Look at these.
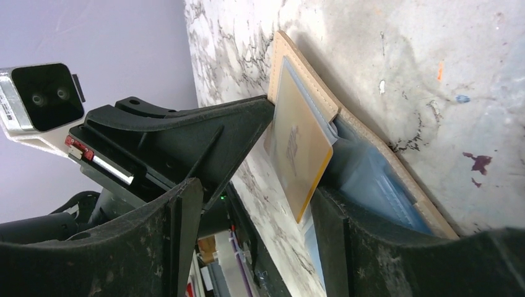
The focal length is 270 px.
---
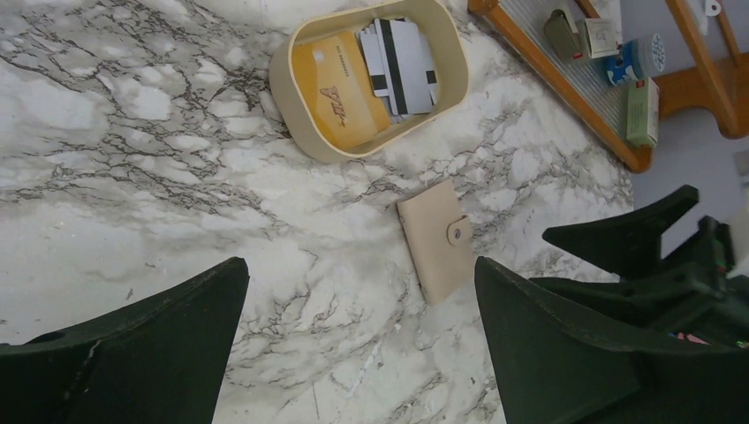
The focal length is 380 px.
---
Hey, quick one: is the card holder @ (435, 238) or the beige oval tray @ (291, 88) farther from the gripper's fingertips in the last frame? the card holder
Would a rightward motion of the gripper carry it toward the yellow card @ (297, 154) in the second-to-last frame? yes
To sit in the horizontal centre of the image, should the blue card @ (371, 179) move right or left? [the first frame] left
